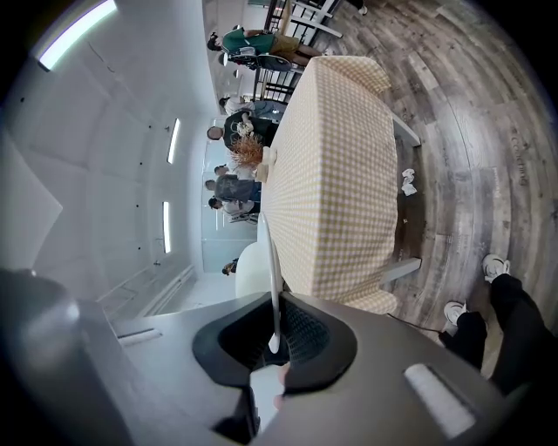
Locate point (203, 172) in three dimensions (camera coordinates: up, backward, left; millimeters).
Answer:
(1648, -3568, 2362)

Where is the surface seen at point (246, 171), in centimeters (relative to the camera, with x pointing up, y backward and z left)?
(109.1, -249.1, 68.2)

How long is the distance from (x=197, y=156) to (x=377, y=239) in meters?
4.80

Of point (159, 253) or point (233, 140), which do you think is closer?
point (233, 140)

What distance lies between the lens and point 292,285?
1.356ft

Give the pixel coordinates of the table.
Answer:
(336, 175)

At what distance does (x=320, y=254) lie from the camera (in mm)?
290

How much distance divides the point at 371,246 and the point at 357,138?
30.8cm

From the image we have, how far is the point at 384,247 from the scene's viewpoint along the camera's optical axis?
347mm

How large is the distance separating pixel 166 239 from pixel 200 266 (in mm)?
1594

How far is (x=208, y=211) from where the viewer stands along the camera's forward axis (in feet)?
12.18

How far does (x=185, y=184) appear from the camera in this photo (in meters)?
3.46

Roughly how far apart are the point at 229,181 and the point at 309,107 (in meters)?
1.99

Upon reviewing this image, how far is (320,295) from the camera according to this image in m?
0.30

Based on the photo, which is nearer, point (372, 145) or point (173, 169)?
point (372, 145)

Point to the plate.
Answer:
(272, 261)

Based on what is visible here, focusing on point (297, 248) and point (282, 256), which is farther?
point (282, 256)

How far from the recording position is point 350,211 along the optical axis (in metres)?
0.30

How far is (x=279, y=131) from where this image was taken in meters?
0.65
